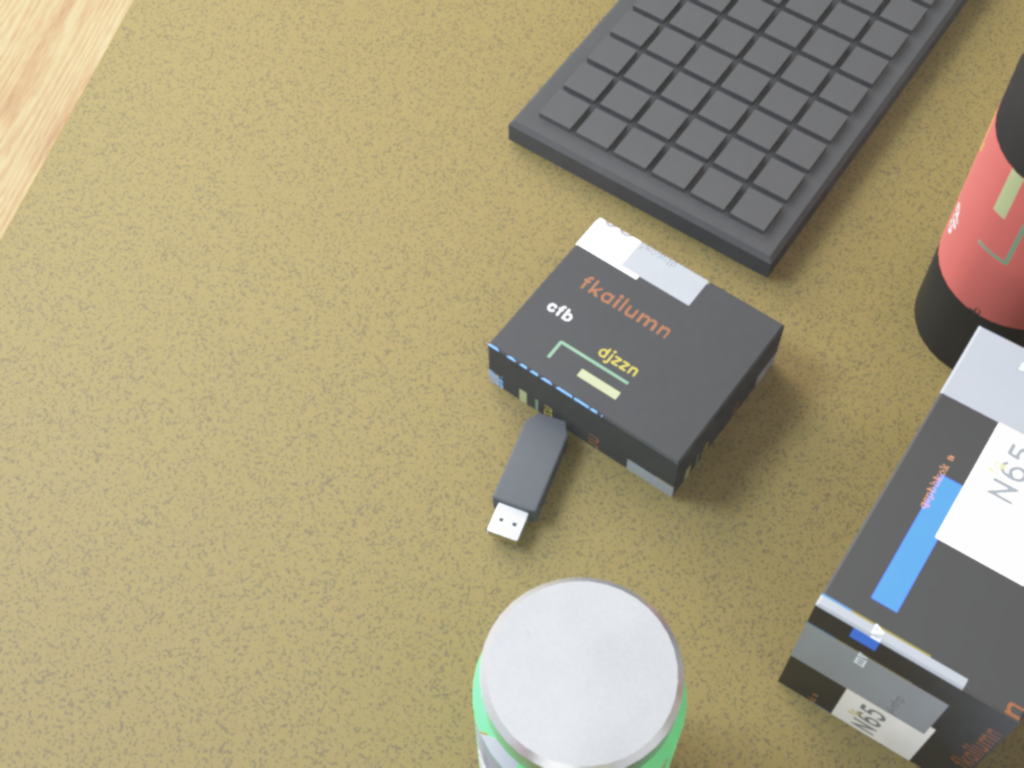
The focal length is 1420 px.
Checking: how far is the jar located at (579, 681) from my camera right now?
~396 millimeters

How much distance lies between the plug located at (528, 476) and the box located at (634, 354), point to point?
~61 millimeters

Which of the two, the box located at (634, 354) or the surface at (625, 700), is further from the camera?
the box located at (634, 354)

The surface at (654, 447) — depth?
~520 millimeters

I'd like the distance from the camera to the surface at (827, 562).
~528 millimeters

Pick the nearer of the plug located at (528, 476) and the surface at (509, 733).
the surface at (509, 733)

